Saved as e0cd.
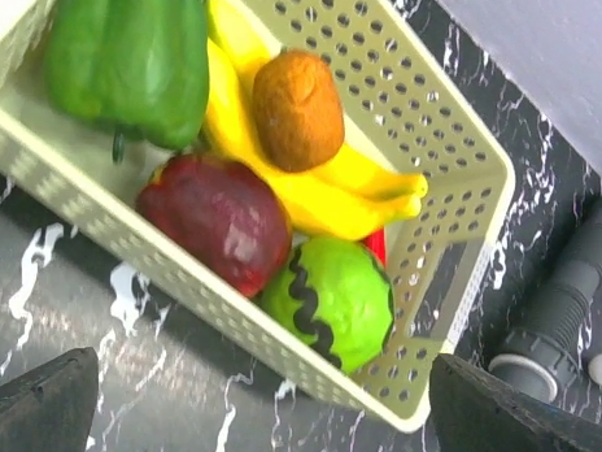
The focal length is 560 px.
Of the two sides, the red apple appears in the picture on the left.
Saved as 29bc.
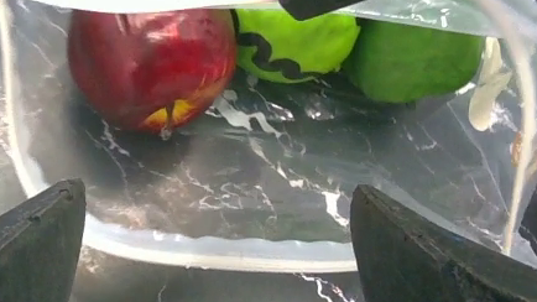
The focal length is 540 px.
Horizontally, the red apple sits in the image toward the left.
